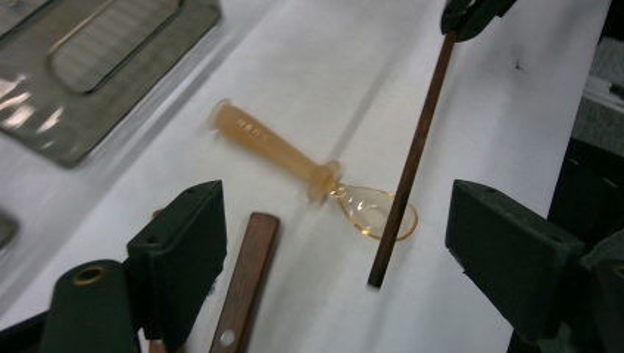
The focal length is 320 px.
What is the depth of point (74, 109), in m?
0.163
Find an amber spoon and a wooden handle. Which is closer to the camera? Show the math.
Amber spoon: at (317, 177), depth ~ 18.1 cm
Wooden handle: at (246, 283), depth ~ 15.5 cm
Comparison: 15.5 < 18.1
Closer: wooden handle
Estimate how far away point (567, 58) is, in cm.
23.0
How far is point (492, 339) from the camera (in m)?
0.158
